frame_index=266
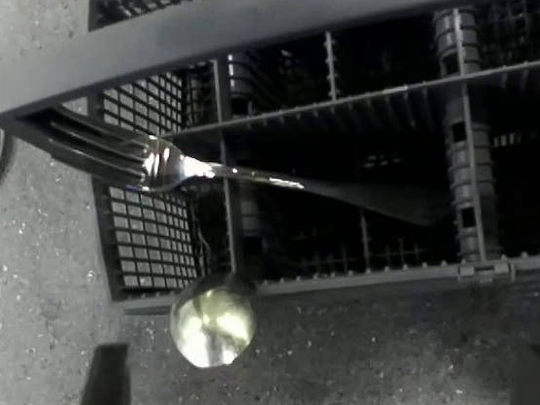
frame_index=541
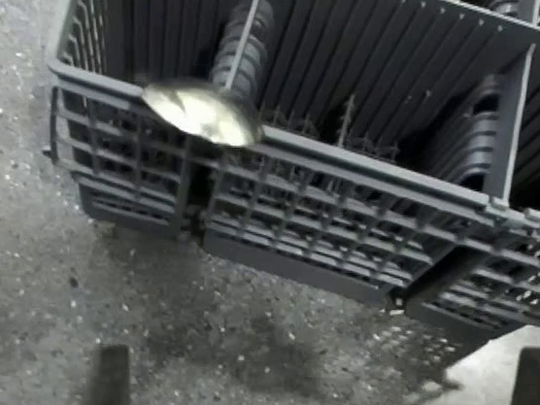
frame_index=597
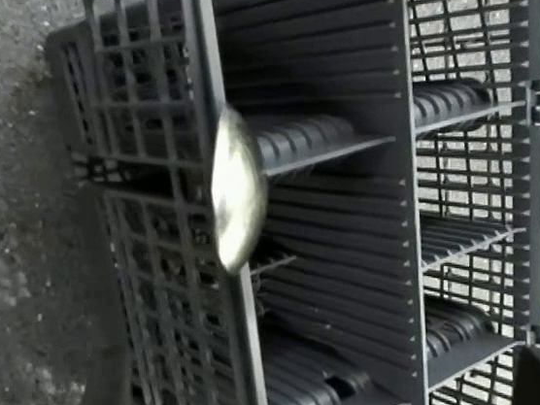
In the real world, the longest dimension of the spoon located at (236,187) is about 3.9 cm.
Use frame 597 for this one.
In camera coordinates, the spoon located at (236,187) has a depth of 17.3 cm.
